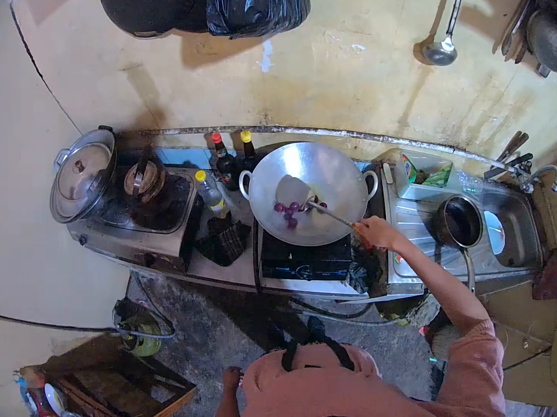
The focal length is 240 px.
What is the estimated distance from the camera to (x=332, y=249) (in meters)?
0.696

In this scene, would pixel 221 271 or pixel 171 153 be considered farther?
pixel 171 153

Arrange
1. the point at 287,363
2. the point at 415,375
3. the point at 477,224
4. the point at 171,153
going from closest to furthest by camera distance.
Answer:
1. the point at 287,363
2. the point at 477,224
3. the point at 171,153
4. the point at 415,375

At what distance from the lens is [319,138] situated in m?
0.738

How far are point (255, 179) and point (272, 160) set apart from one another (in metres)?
0.087

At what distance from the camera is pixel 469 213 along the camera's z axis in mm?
609

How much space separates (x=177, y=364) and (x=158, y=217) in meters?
0.897

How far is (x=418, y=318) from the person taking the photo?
894 millimetres

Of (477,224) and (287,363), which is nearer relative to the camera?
(287,363)

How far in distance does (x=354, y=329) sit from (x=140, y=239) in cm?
117.0

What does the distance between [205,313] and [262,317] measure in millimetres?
326

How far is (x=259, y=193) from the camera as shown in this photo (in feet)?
2.209

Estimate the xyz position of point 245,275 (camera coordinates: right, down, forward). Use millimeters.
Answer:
(-114, 226, 774)

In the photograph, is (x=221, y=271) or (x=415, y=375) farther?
(x=415, y=375)

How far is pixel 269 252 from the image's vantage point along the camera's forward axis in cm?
71.1

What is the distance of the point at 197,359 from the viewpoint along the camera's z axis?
3.488ft

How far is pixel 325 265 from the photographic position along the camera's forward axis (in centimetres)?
70.2

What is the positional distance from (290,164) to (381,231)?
1.334 feet

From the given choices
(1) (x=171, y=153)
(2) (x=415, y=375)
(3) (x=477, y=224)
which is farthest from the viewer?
(2) (x=415, y=375)

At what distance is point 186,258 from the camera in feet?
2.555

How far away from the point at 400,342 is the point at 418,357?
7.89 inches

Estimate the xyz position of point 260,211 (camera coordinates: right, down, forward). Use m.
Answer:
(-0.049, 0.008, 0.657)

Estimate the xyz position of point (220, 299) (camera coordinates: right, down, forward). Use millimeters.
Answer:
(-333, 512, 1236)
